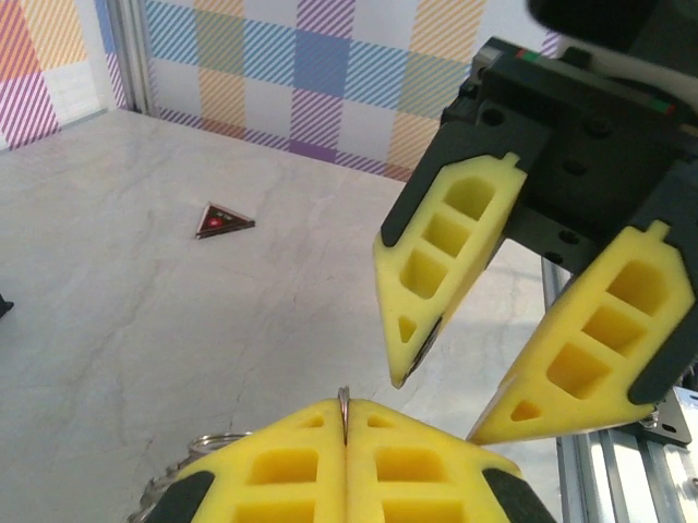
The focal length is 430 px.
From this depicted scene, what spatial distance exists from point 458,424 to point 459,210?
0.26 m

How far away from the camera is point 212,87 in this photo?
2.451 feet

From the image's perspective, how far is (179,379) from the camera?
1.091ft

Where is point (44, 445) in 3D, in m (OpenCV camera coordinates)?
(-0.198, 0.121, 0.281)

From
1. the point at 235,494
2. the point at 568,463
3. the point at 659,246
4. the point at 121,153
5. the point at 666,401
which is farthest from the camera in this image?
the point at 121,153

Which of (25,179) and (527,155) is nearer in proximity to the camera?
(527,155)

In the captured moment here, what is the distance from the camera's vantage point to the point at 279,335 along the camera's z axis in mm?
381

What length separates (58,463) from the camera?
0.27m

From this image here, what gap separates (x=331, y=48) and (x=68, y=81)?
0.41 metres

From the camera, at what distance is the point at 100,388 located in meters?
0.32

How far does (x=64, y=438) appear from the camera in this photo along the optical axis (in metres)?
0.28

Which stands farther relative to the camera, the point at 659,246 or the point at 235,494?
the point at 659,246

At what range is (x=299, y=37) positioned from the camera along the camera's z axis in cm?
65.7

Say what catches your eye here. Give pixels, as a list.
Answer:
- wire (343,397)

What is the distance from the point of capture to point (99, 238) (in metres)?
0.45

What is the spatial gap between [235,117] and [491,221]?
2.424 ft

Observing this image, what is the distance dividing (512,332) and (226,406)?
276mm

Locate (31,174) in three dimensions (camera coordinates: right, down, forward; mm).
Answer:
(-392, -111, 533)
